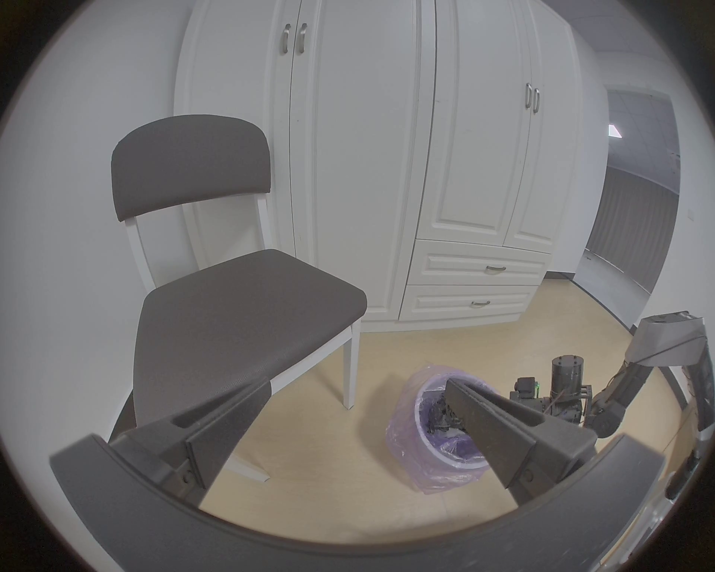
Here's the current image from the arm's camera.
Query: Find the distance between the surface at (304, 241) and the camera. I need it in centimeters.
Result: Around 60.4 cm.
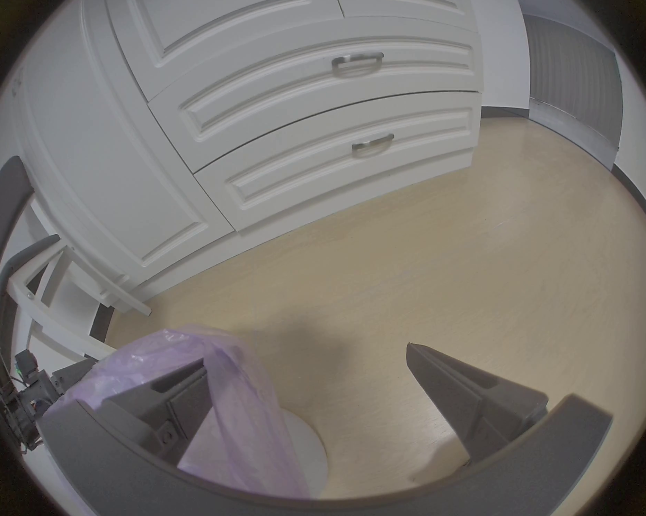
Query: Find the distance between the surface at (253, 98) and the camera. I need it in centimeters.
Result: Around 25.0 cm.
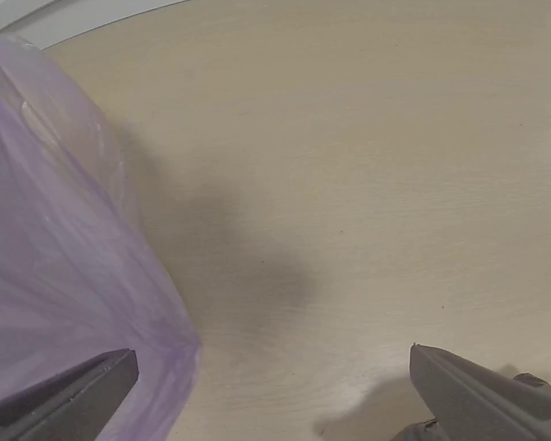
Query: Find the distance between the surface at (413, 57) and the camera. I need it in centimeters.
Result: Around 31.4 cm.
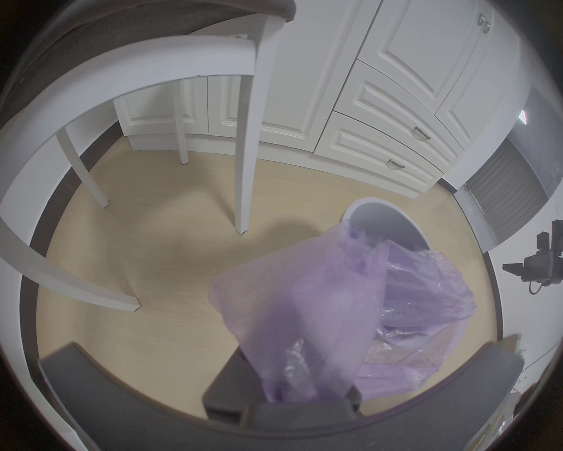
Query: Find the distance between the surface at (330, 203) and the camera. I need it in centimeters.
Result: Around 55.5 cm.
